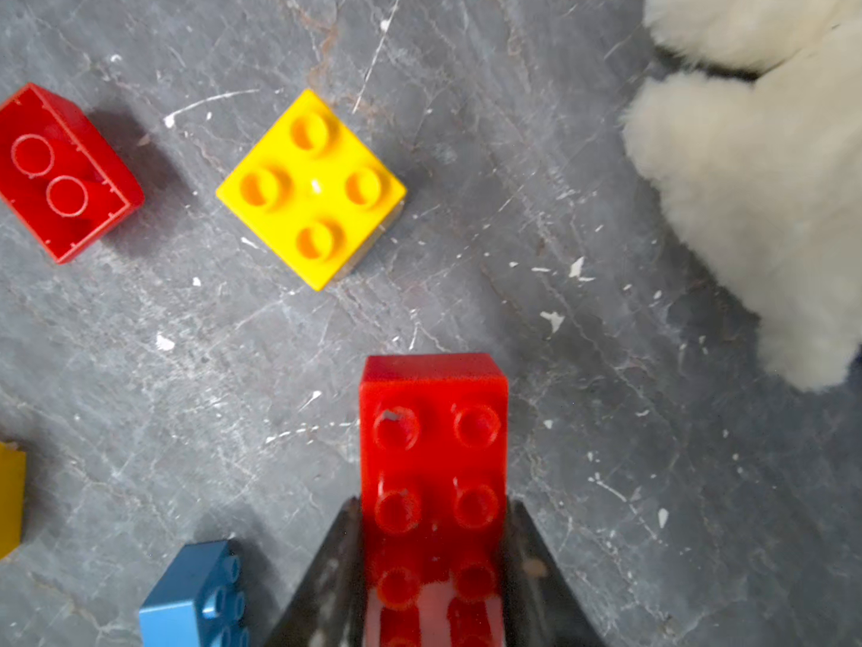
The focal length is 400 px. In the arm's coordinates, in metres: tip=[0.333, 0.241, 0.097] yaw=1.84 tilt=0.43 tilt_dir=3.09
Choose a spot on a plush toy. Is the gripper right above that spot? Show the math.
Plush toy: pixel (839, 175)
Spot straight below the gripper: (443, 519)
Error right in the picture ~ 0.116 m
Error up in the picture ~ 0.081 m
Picture right, in the arm's axes = (cos(yaw), sin(yaw)) = (cos(1.84), sin(1.84)) = (-0.266, 0.964)
Picture up, in the arm's axes = (-sin(yaw), cos(yaw)) = (-0.964, -0.266)
Move = error right * picture right + error up * picture up = 0.116 * (-0.266, 0.964) + 0.081 * (-0.964, -0.266) = (-0.109, 0.090) m
Goal = tip + move = (0.333, 0.241) + (-0.109, 0.090) = (0.224, 0.331) m
Length of the move = sqrt((-0.109)**2 + 0.090**2) = 0.141 m
Lined up (within 0.02 m)? 0.141 >= 0.02, so no
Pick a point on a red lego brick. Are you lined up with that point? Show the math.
Red lego brick: pixel (36, 148)
Spot straight below the gripper: (443, 519)
Error right in the picture ~ -0.133 m
Error up in the picture ~ 0.093 m
Picture right, in the arm's axes = (cos(yaw), sin(yaw)) = (cos(1.84), sin(1.84)) = (-0.266, 0.964)
Picture up, in the arm's axes = (-sin(yaw), cos(yaw)) = (-0.964, -0.266)
Move = error right * picture right + error up * picture up = -0.133 * (-0.266, 0.964) + 0.093 * (-0.964, -0.266) = (-0.054, -0.153) m
Goal = tip + move = (0.333, 0.241) + (-0.054, -0.153) = (0.279, 0.088) m
Length of the move = sqrt((-0.054)**2 + (-0.153)**2) = 0.162 m
Lined up (within 0.02 m)? 0.162 >= 0.02, so no
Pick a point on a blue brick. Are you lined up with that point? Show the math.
Blue brick: pixel (190, 613)
Spot straight below the gripper: (443, 519)
Error right in the picture ~ -0.084 m
Error up in the picture ~ -0.063 m
Picture right, in the arm's axes = (cos(yaw), sin(yaw)) = (cos(1.84), sin(1.84)) = (-0.266, 0.964)
Picture up, in the arm's axes = (-sin(yaw), cos(yaw)) = (-0.964, -0.266)
Move = error right * picture right + error up * picture up = -0.084 * (-0.266, 0.964) + (-0.063) * (-0.964, -0.266) = (0.083, -0.064) m
Goal = tip + move = (0.333, 0.241) + (0.083, -0.064) = (0.416, 0.177) m
Length of the move = sqrt(0.083**2 + (-0.064)**2) = 0.105 m
Lined up (within 0.02 m)? 0.105 >= 0.02, so no
